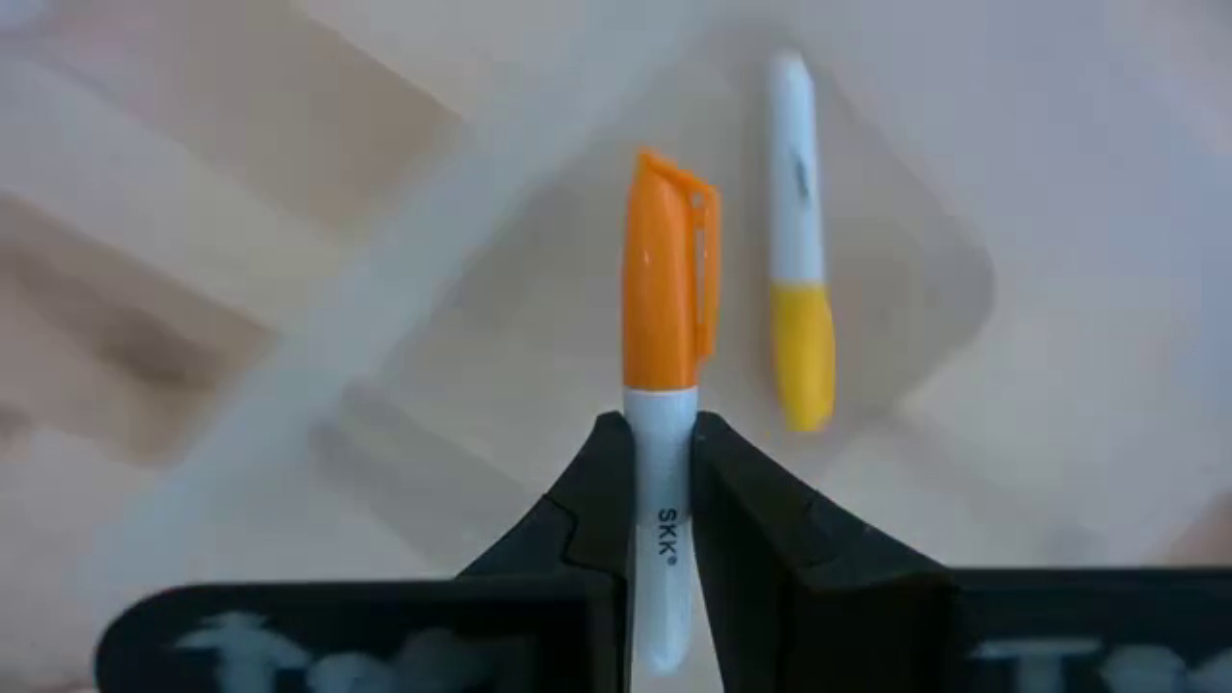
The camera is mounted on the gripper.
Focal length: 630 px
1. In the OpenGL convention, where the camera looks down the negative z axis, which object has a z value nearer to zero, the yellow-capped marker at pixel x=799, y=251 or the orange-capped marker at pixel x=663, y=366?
The orange-capped marker.
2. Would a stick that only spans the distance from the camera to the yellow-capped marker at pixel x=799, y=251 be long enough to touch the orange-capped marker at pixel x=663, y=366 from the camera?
Yes.
